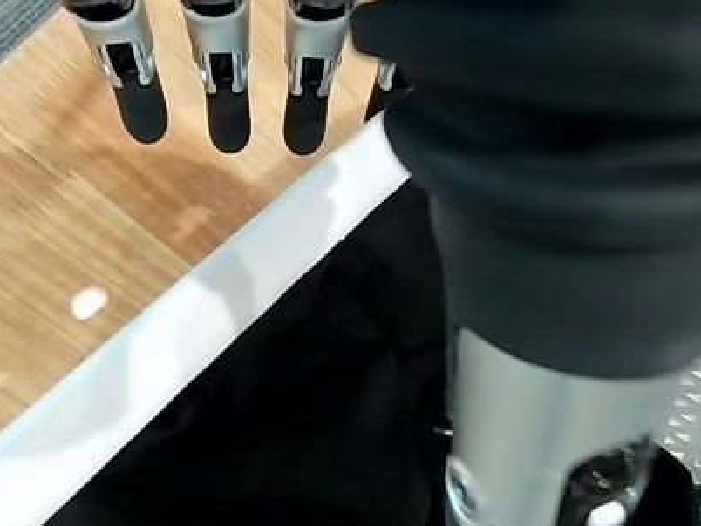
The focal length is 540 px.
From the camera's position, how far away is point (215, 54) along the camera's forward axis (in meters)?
0.154

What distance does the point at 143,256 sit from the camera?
22.7cm

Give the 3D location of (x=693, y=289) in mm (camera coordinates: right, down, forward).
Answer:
(38, 3, 65)

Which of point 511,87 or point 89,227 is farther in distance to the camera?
point 89,227

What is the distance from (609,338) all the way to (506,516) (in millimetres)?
47

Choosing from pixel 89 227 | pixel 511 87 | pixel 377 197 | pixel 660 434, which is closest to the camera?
pixel 511 87

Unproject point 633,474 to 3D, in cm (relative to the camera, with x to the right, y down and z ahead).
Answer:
(4.7, 3.5, 9.7)

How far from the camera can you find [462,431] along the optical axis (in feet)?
0.311

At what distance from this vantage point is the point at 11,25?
60.3 cm

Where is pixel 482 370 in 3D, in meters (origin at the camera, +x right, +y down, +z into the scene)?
(0.019, 0.016, 0.081)

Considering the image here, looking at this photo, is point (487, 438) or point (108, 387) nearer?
point (487, 438)

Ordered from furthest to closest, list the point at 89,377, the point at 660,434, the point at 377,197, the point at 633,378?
1. the point at 660,434
2. the point at 377,197
3. the point at 89,377
4. the point at 633,378

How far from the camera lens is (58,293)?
21.3 cm

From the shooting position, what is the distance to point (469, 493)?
101 millimetres

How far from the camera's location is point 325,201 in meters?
0.156

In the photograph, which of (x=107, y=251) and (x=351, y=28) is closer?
(x=351, y=28)

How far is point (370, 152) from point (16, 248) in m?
0.149

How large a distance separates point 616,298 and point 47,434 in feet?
0.400

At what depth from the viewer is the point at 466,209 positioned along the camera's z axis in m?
0.063

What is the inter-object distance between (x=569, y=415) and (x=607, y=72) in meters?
0.051

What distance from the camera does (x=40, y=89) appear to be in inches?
8.39

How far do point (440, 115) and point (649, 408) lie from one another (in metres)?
0.056

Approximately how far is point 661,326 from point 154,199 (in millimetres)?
206
